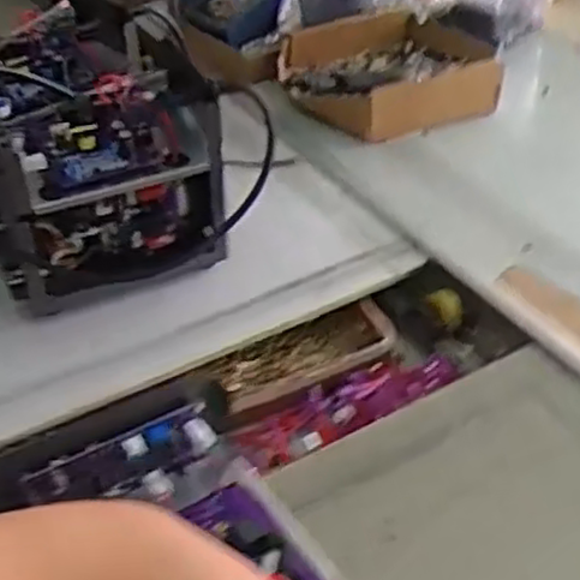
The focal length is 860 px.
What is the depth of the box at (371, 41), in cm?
118.2
